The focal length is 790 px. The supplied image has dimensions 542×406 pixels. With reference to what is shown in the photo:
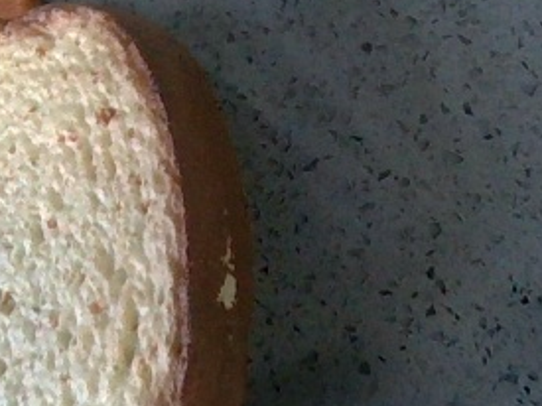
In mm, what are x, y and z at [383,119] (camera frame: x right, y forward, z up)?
(23, 161, 17)

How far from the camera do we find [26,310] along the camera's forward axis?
137 mm

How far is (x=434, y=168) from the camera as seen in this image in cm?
15.5

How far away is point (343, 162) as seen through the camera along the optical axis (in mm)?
162

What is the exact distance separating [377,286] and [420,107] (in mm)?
37

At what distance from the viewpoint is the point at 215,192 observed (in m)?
0.130

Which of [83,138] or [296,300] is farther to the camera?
[296,300]

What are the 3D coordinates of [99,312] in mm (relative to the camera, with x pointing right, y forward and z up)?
(-28, 128, -18)

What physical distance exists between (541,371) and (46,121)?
0.100 m

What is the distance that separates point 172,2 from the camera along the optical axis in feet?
0.615

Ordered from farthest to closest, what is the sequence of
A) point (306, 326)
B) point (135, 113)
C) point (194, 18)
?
1. point (194, 18)
2. point (306, 326)
3. point (135, 113)

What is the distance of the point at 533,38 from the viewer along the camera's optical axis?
0.155 meters

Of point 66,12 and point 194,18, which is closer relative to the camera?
point 66,12

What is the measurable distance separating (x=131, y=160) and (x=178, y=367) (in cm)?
3.5

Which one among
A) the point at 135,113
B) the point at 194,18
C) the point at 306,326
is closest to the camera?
the point at 135,113

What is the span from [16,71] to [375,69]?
2.83 inches

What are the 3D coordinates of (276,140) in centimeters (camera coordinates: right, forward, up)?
(0.1, 16.8, 1.3)

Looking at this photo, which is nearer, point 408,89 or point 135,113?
point 135,113

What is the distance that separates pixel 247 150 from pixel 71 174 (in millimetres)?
45

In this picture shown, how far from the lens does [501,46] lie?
0.513 ft

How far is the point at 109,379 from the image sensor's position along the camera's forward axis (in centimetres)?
12.5

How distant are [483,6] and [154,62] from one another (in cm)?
6.9

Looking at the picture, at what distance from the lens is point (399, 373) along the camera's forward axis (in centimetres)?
14.8
